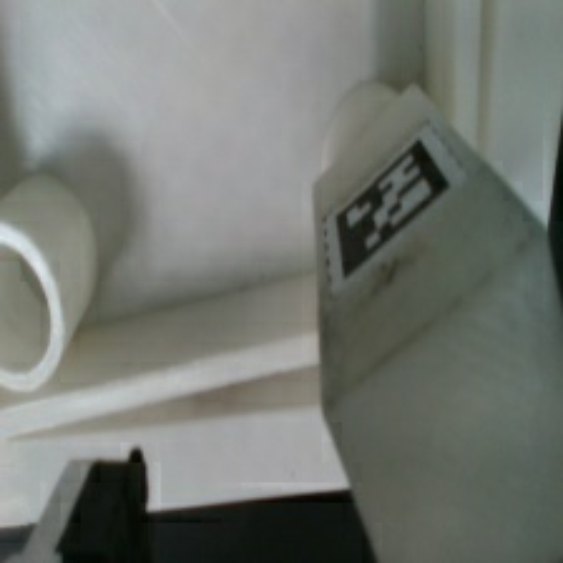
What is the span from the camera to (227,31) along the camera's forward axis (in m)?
0.130

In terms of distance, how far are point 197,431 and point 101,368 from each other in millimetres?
36

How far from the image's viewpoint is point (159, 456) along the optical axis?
0.138 metres

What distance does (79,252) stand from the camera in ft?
0.444

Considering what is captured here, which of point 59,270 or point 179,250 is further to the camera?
point 179,250

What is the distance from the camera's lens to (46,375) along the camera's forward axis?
0.129 metres

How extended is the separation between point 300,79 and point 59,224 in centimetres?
8.4

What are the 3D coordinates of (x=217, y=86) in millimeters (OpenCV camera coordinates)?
(-23, -36, 134)

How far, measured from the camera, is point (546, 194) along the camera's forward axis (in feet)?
0.377

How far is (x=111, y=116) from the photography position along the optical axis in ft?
0.444

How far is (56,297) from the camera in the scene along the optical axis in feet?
0.405

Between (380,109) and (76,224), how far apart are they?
4.16 inches

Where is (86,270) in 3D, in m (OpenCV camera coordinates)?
(-0.069, -0.001, 0.139)

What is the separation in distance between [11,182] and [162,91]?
0.057 meters

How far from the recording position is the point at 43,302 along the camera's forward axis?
146mm

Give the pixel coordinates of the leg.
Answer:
(415,277)
